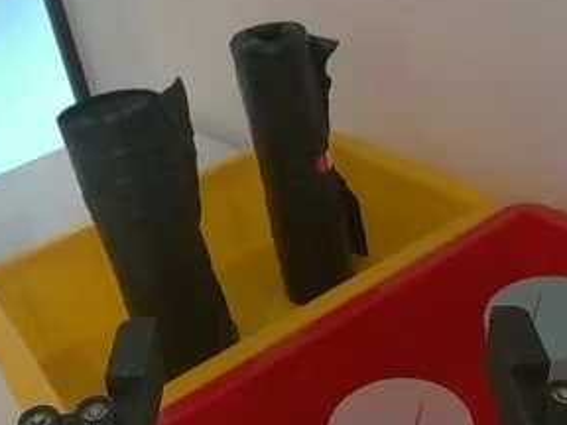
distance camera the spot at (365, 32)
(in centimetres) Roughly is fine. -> 49 cm
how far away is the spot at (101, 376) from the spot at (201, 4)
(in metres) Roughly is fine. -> 0.34 m
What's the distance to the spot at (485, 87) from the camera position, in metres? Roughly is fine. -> 0.42 m
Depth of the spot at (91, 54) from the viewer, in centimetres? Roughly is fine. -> 94 cm
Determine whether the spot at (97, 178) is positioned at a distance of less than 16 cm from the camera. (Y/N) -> N
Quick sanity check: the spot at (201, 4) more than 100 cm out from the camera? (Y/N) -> N
